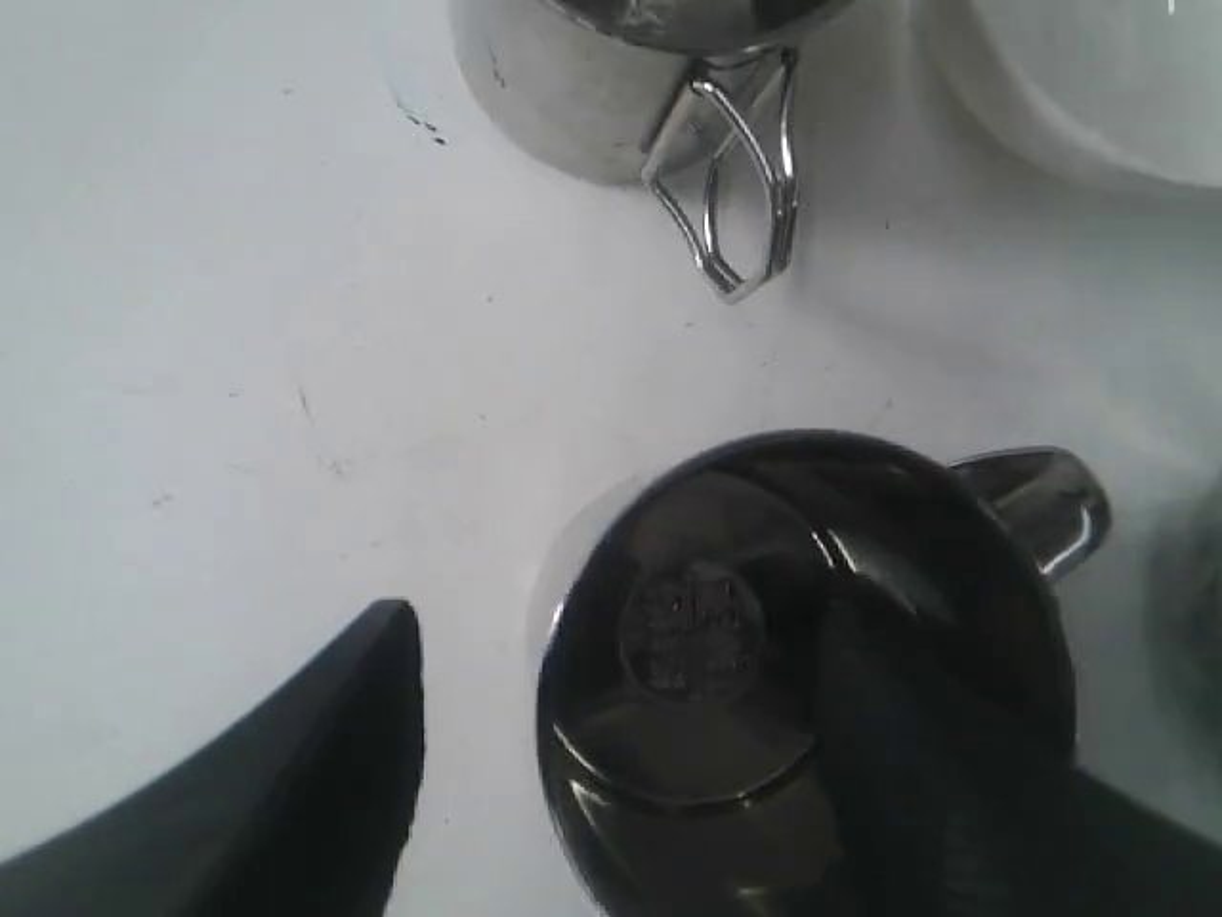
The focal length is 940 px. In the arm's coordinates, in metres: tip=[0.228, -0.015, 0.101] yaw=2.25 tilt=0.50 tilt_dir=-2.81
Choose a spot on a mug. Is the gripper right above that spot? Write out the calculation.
Mug: pixel (680, 597)
Going straight down, the gripper lands at: (542, 603)
Error right in the picture ≈ 0.027 m
Error up in the picture ≈ 0.002 m
Picture right, in the arm's axes = (cos(yaw), sin(yaw)) = (cos(2.25), sin(2.25)) = (-0.628, 0.778)
Picture up, in the arm's axes = (-sin(yaw), cos(yaw)) = (-0.778, -0.628)
Move = error right × picture right + error up × picture up = 0.027 × (-0.628, 0.778) + 0.002 × (-0.778, -0.628) = (-0.019, 0.020) m
Goal = tip + move = (0.228, -0.015) + (-0.019, 0.020) = (0.209, 0.005) m
Distance to move = √((-0.019)² + 0.020²) = 0.028 m
Lined up (within 0.02 m)? 0.028 ≥ 0.02, so no
